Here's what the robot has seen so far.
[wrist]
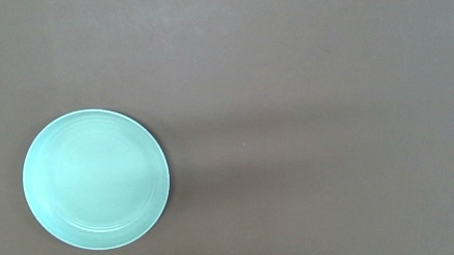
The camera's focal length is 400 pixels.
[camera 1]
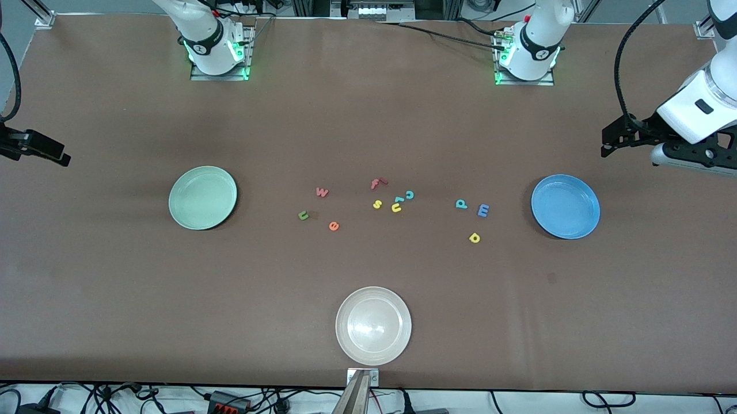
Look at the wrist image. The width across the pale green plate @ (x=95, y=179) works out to twenty centimetres.
